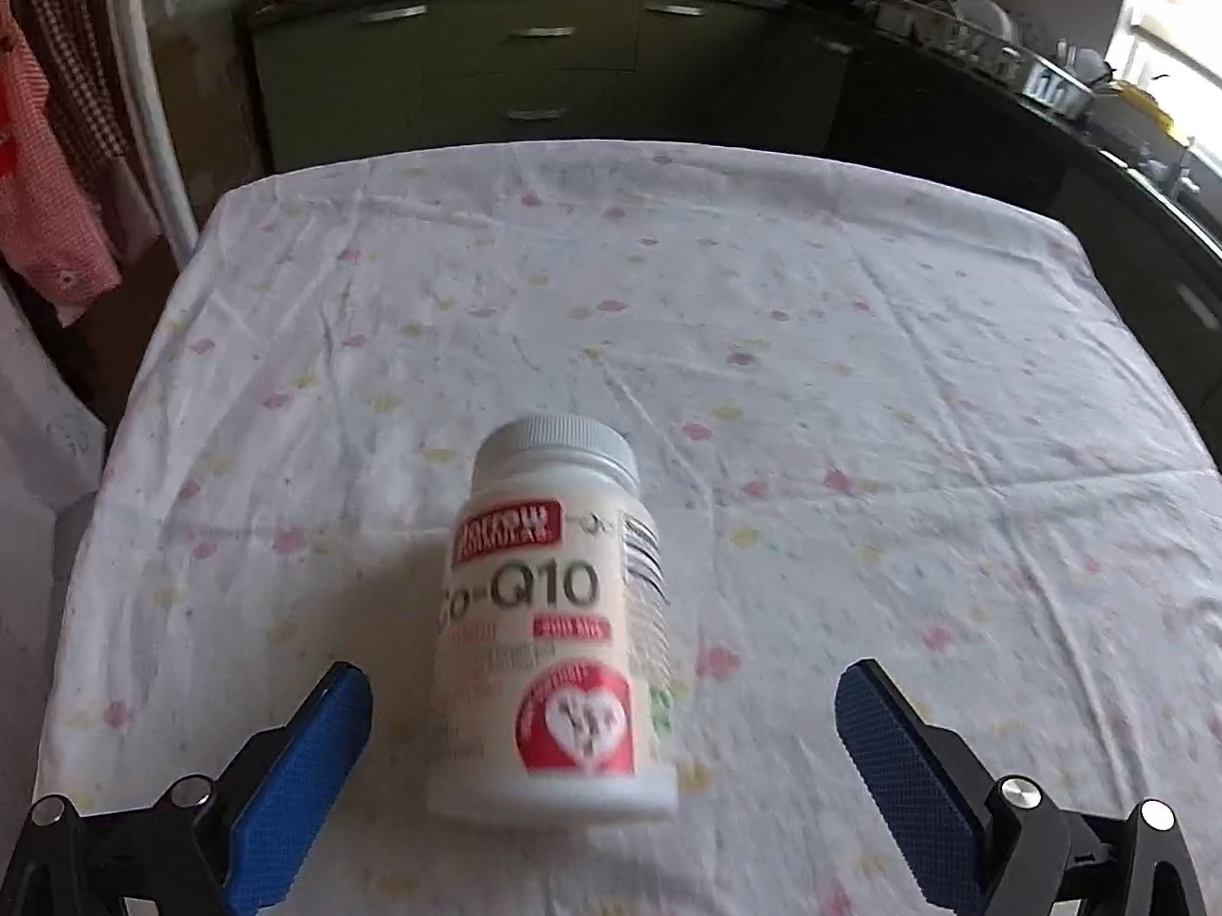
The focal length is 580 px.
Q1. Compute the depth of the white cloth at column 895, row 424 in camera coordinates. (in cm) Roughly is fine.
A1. The camera is 19 cm from the white cloth at column 895, row 424.

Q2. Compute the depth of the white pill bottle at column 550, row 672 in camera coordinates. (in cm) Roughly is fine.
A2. The camera is 9 cm from the white pill bottle at column 550, row 672.

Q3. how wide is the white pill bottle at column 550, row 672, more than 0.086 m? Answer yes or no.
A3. no

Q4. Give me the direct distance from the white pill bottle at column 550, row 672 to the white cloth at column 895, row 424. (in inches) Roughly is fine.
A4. Looks like 7 in.

